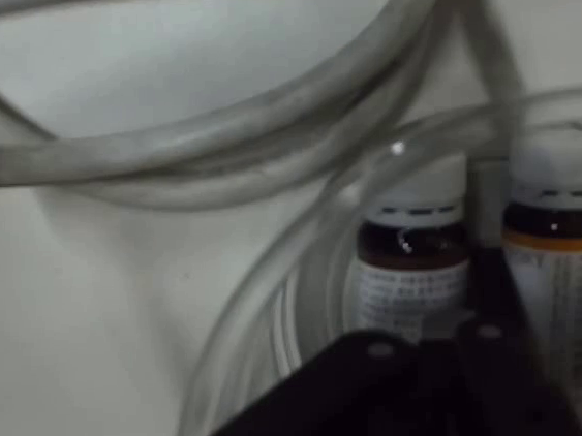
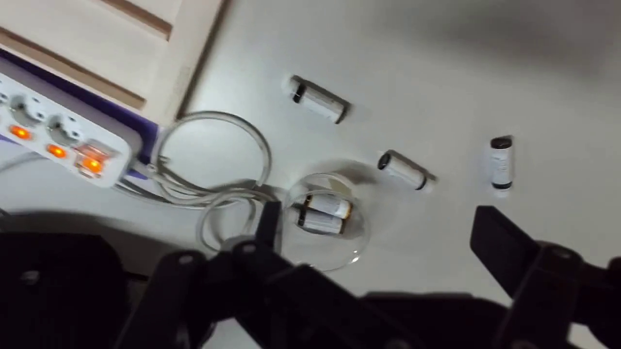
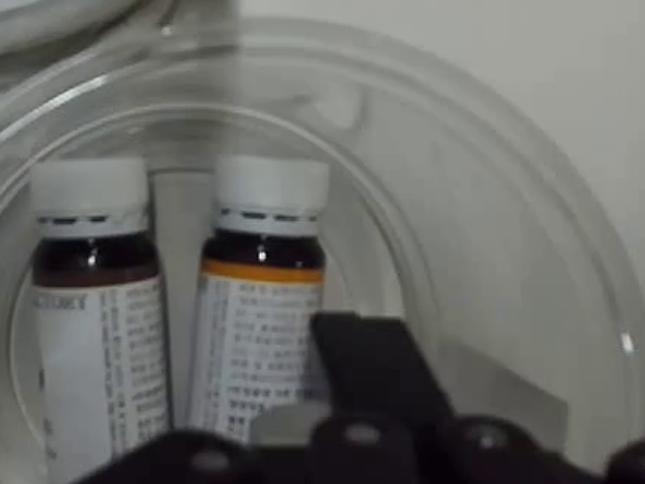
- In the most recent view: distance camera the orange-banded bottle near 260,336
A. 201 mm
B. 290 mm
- A.
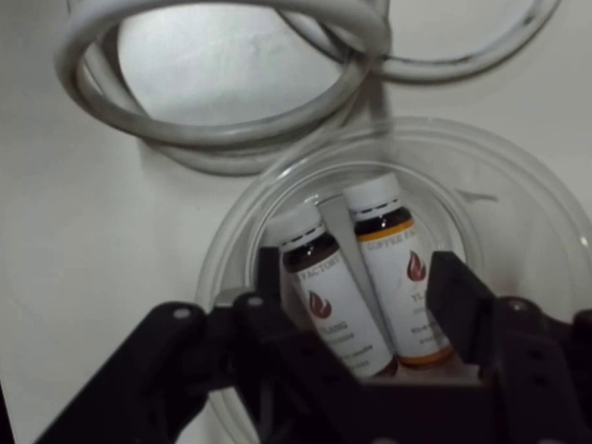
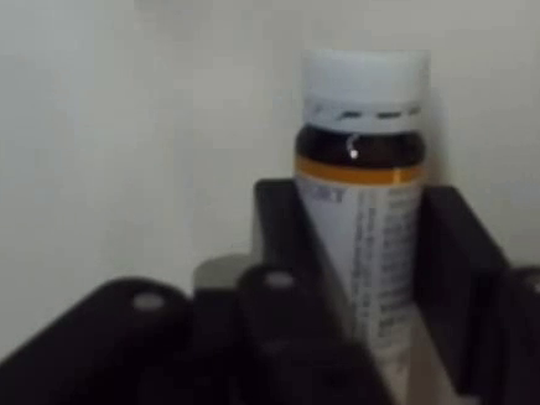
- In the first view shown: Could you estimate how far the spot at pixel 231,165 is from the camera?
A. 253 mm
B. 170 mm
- B.
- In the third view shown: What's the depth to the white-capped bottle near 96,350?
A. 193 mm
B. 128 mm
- A.
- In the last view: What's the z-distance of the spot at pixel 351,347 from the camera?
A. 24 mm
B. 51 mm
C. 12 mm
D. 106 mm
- D.
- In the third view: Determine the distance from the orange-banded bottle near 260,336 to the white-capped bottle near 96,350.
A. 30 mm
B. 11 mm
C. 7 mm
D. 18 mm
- A.
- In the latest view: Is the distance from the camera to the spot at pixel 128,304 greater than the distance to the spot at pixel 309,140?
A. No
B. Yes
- A.
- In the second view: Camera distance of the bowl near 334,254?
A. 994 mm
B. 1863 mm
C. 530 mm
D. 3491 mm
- C.
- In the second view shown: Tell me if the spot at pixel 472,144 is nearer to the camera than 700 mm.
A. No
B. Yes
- B.
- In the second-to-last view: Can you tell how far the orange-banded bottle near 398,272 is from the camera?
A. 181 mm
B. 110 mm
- A.
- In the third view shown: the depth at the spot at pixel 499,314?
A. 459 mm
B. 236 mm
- B.
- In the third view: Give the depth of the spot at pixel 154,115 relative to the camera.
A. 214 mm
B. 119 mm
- A.
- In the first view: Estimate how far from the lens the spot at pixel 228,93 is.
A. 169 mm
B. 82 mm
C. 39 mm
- A.
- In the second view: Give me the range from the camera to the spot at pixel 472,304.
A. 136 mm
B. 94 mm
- B.
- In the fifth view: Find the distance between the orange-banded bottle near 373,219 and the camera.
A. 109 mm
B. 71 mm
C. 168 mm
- C.
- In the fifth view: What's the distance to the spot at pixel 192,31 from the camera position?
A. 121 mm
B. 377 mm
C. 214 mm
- C.
